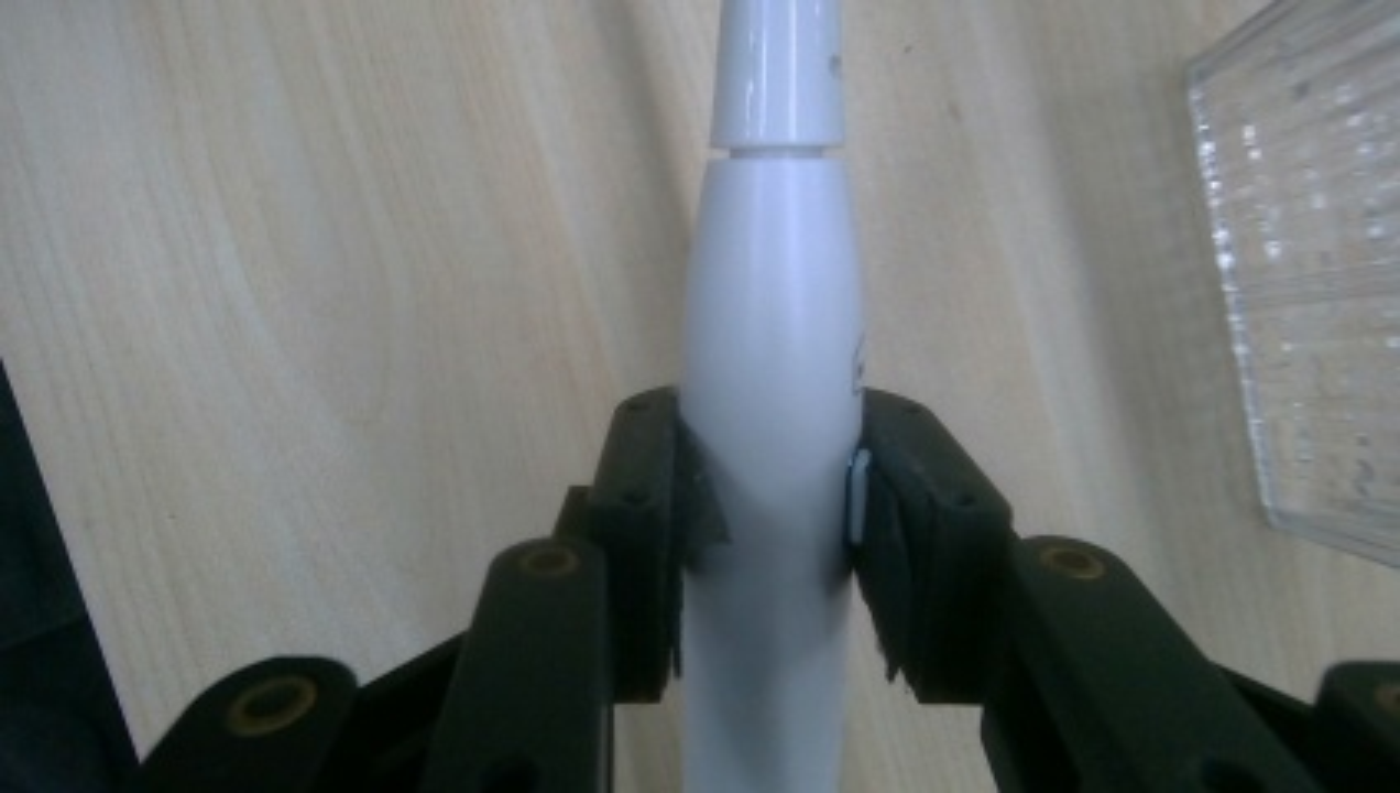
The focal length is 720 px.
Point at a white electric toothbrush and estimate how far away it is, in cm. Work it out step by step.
Location: (770, 384)
Edges: (681, 396), (860, 396)
Size in pixels = 860 - 681 = 179 px
Real size ~ 2.2 cm
Distance = focal length * real size / size in pixels = 720 * 2.2 / 179 = 8.8 cm
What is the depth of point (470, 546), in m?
0.14
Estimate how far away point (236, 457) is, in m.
0.14
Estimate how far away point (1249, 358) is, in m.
0.14
